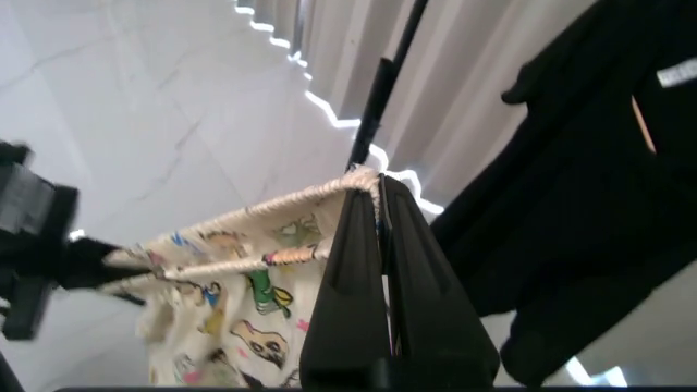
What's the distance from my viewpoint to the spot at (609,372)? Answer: ~3.8 feet
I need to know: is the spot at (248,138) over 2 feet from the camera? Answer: yes
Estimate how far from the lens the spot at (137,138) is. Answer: ~4.3 feet
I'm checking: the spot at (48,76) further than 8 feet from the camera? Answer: no
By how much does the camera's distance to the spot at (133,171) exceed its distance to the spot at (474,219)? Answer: ~1.7 feet
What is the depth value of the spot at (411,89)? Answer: ~4.5 feet
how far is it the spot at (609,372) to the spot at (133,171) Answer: ~5.8 feet
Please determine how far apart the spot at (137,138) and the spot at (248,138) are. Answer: ~1.3 feet
